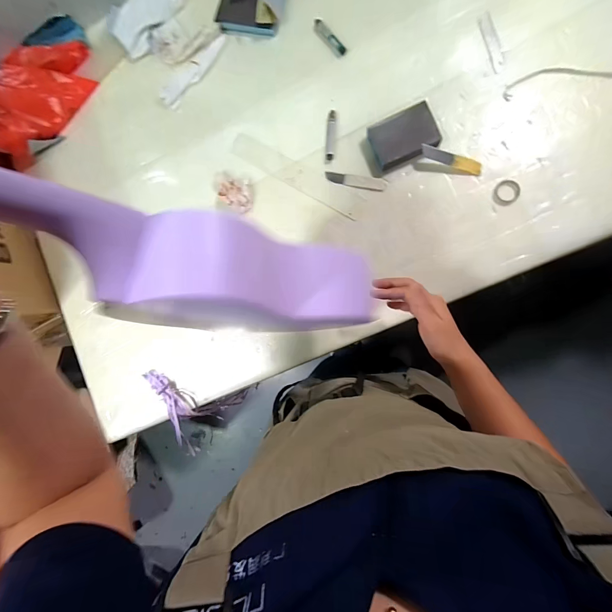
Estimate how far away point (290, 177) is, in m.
0.546
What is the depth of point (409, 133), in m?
0.499
